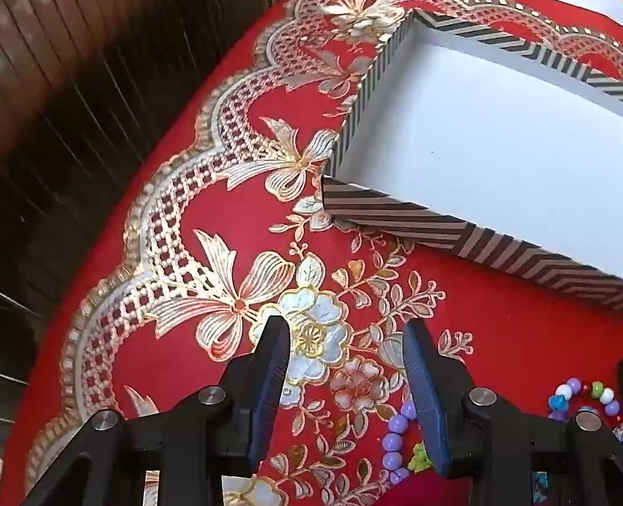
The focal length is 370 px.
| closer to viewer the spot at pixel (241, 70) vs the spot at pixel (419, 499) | the spot at pixel (419, 499) |
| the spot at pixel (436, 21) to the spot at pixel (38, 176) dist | 15.5 in |
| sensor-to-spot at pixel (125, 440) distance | 2.7 in |
